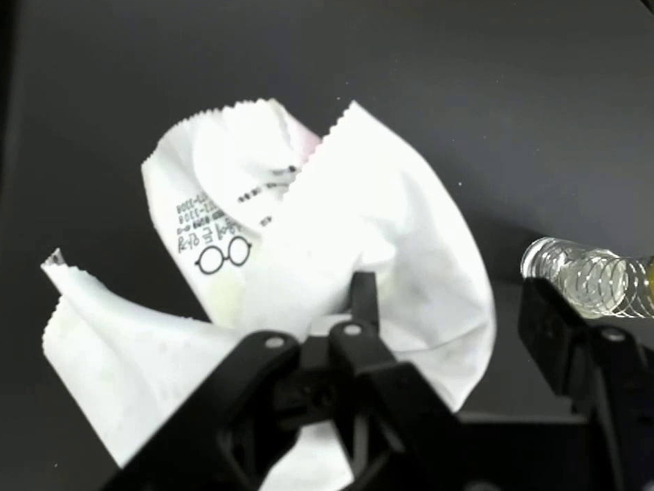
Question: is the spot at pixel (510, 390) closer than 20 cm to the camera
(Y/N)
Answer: N.

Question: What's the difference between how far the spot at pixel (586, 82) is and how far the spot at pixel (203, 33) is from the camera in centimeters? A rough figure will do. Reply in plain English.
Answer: 6 cm behind.

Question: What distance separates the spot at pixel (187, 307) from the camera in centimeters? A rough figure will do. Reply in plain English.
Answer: Roughly 40 cm.

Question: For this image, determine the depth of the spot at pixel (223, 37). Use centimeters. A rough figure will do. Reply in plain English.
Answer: That's 36 cm.

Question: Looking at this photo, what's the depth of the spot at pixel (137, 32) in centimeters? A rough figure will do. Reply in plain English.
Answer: 35 cm or so.

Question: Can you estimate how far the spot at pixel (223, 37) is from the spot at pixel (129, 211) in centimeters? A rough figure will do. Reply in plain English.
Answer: The distance is about 14 cm.

